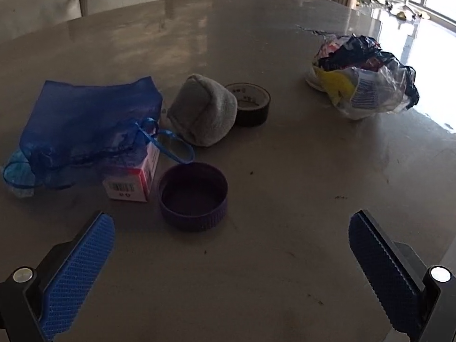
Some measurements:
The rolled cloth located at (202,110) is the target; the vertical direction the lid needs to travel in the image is up.
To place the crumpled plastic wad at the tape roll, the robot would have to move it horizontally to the left in the image.
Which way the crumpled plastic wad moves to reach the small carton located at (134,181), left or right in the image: left.
